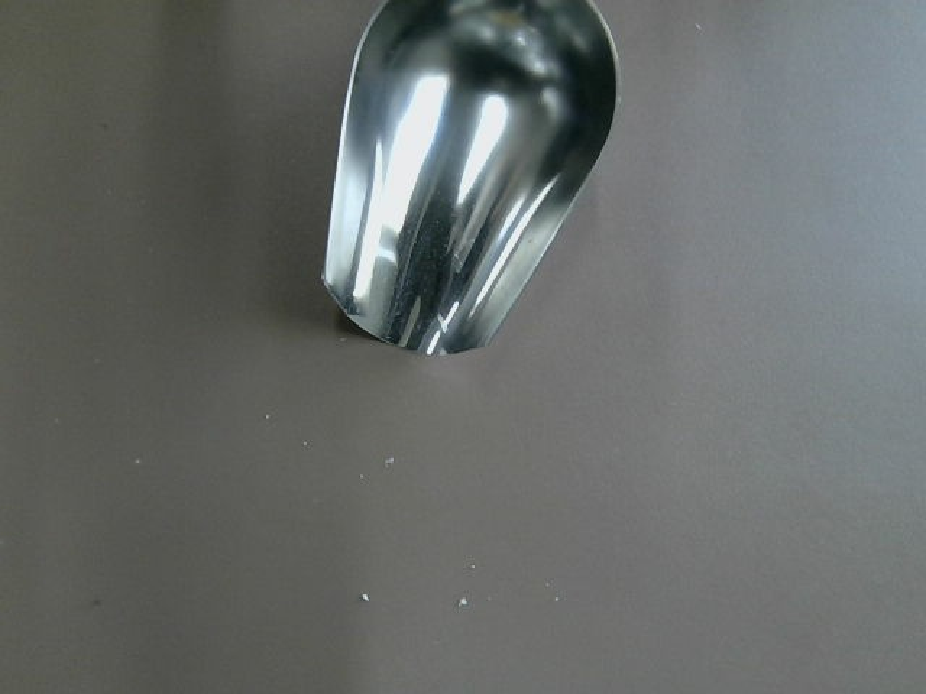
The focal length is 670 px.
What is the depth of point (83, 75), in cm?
27.7
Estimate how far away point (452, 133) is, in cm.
26.0
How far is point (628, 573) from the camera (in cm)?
27.6
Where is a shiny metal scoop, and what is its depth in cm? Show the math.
Location: (483, 100)
Edge pixels: (340, 154), (580, 186)
Span in the image = sqrt((580 - 340)^2 + (186 - 154)^2) = 242 px
Actual span: about 9.1 cm
Depth = focal length * actual span / span in the image = 670 * 9.1 / 242 = 25.2 cm
